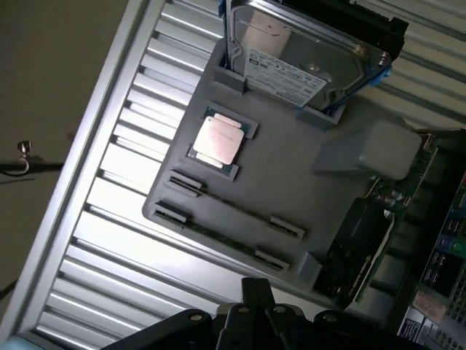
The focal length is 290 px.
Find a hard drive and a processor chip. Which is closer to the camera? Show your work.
Hard drive: at (309, 52), depth ~ 17.5 cm
Processor chip: at (219, 138), depth ~ 28.6 cm
Depths: 17.5 < 28.6
Answer: hard drive
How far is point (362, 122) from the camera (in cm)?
30.1
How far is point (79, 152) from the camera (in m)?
0.306
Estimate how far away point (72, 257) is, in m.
0.313
